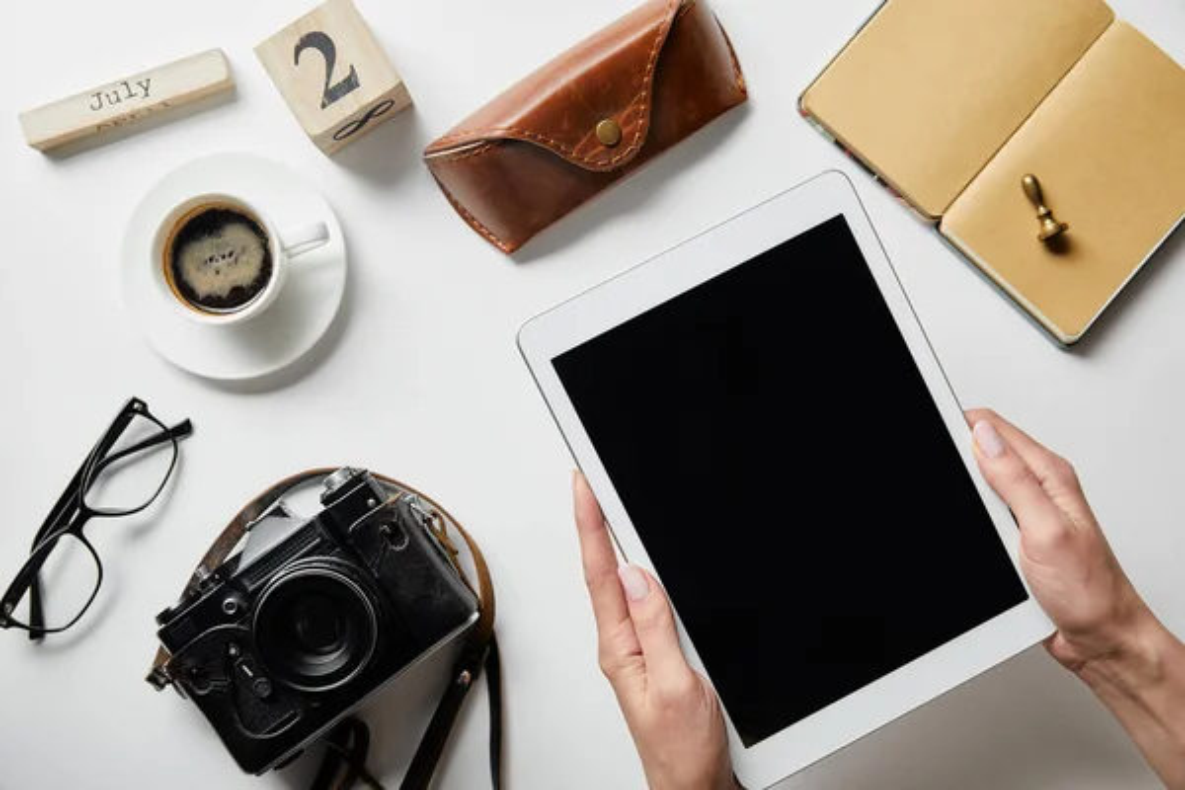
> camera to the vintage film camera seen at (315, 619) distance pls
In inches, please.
31.2 inches, roughly.
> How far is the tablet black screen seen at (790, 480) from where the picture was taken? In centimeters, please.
Roughly 71.4 centimeters.
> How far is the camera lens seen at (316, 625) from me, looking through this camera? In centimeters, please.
The depth is 79.4 centimeters.
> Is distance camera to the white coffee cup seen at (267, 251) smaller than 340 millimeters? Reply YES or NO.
NO.
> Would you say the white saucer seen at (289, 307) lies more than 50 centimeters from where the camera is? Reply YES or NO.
YES.
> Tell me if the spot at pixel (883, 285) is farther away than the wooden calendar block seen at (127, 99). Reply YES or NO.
NO.
